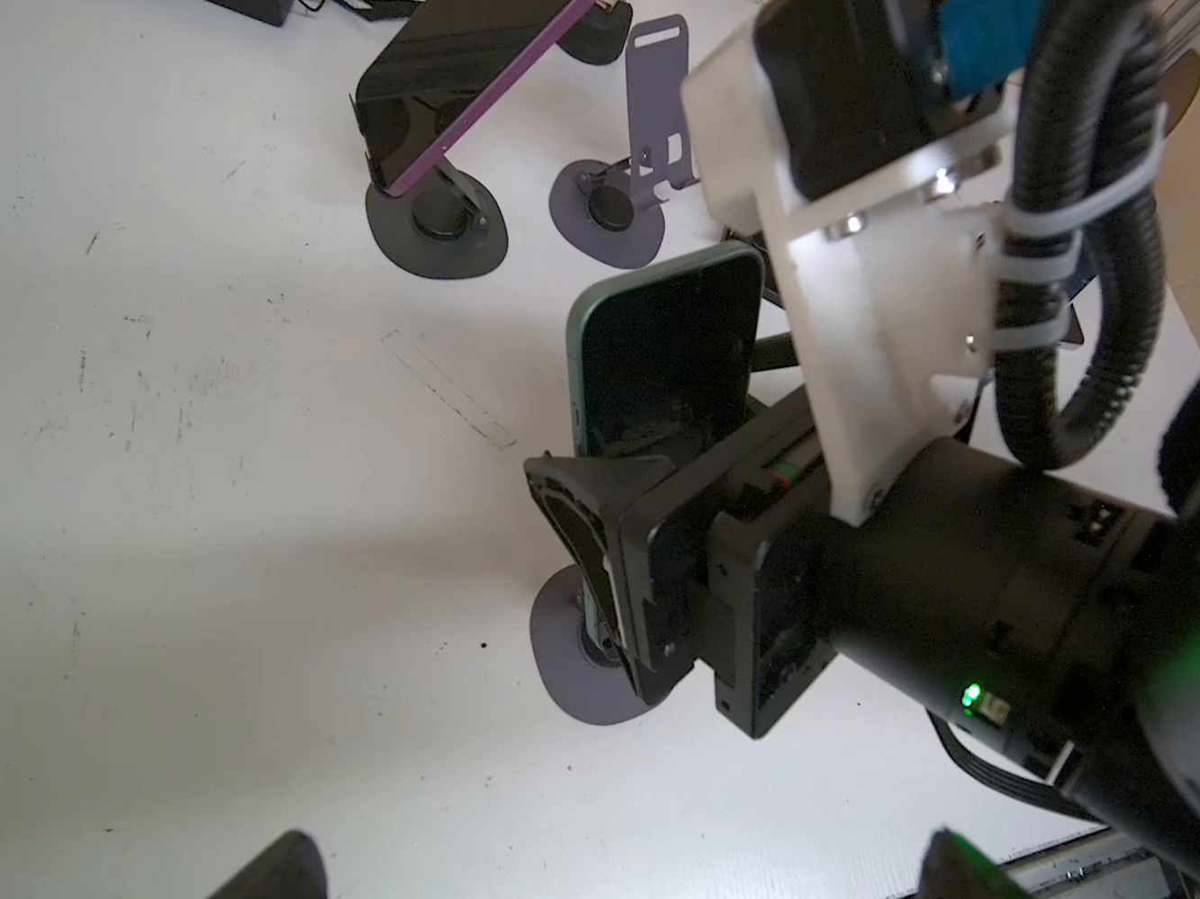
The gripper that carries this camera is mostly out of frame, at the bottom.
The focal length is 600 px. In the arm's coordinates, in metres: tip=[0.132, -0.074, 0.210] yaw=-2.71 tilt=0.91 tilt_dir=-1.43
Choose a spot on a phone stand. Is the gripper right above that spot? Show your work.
Phone stand: at (566, 677)
Spot straight below the gripper: (460, 818)
Error right in the picture ≈ 0.047 m
Error up in the picture ≈ 0.061 m
Picture right, in the arm's axes = (cos(yaw), sin(yaw)) = (cos(-2.71), sin(-2.71)) = (-0.908, -0.418)
Picture up, in the arm's axes = (-sin(yaw), cos(yaw)) = (0.418, -0.908)
Move = error right × picture right + error up × picture up = 0.047 × (-0.908, -0.418) + 0.061 × (0.418, -0.908) = (-0.017, -0.075) m
Target = tip + move = (0.132, -0.074) + (-0.017, -0.075) = (0.115, -0.149) m
Distance to move = √((-0.017)² + (-0.075)²) = 0.077 m
Lined up (within 0.02 m)? 0.077 ≥ 0.02, so no
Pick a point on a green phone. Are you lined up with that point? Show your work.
Green phone: at (661, 360)
Spot straight below the gripper: (460, 818)
Error right in the picture ≈ 0.029 m
Error up in the picture ≈ 0.124 m
Picture right, in the arm's axes = (cos(yaw), sin(yaw)) = (cos(-2.71), sin(-2.71)) = (-0.908, -0.418)
Picture up, in the arm's axes = (-sin(yaw), cos(yaw)) = (0.418, -0.908)
Move = error right × picture right + error up × picture up = 0.029 × (-0.908, -0.418) + 0.124 × (0.418, -0.908) = (0.025, -0.125) m
Target = tip + move = (0.132, -0.074) + (0.025, -0.125) = (0.157, -0.199) m
Distance to move = √(0.025² + (-0.125)²) = 0.127 m
Lined up (within 0.02 m)? 0.127 ≥ 0.02, so no
